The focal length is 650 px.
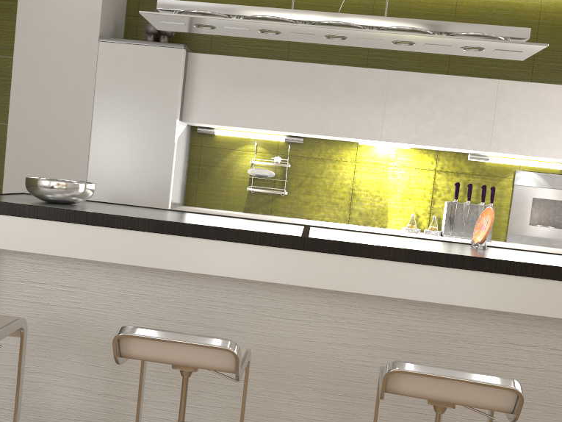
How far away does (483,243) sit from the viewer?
3.01 meters

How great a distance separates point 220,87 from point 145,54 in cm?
50

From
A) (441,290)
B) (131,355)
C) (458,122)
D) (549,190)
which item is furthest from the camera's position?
(549,190)

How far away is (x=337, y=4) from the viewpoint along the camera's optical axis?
430 cm

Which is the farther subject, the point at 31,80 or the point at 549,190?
the point at 549,190

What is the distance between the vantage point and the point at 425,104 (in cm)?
398

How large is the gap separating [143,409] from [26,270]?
81 centimetres

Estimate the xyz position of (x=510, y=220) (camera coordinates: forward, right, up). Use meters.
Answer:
(4.30, 1.48, -0.06)

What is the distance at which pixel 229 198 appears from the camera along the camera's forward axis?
4.41 m

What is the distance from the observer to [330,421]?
9.22 ft

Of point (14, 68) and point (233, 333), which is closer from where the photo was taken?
point (233, 333)

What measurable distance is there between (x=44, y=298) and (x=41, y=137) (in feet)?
4.84

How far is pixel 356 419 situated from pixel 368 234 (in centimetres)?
83

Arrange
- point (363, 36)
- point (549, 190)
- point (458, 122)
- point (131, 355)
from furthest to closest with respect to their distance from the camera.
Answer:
1. point (549, 190)
2. point (458, 122)
3. point (363, 36)
4. point (131, 355)

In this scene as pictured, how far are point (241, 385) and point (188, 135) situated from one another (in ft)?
6.57

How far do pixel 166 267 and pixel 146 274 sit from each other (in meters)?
0.26

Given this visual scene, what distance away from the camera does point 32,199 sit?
2.98 m

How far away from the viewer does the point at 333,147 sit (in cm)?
435

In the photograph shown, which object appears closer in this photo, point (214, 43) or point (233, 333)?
point (233, 333)

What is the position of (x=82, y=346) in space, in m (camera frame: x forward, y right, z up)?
(2.86, -0.88, -0.60)

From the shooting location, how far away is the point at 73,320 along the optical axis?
2855 millimetres

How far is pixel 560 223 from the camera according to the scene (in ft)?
14.0

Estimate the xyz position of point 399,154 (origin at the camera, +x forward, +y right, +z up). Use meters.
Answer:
(4.33, 0.77, 0.37)
